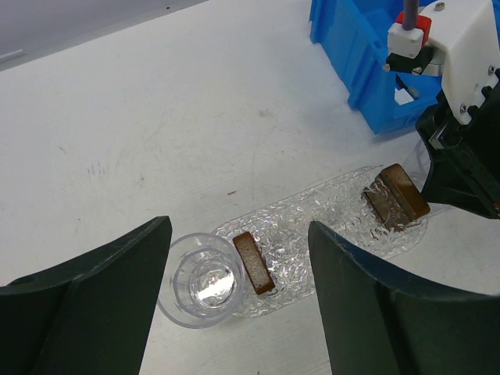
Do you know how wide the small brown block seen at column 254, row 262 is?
About 1.9 cm

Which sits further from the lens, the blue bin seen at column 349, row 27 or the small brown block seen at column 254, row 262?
The blue bin

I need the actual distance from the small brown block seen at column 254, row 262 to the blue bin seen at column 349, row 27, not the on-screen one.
About 30.5 cm

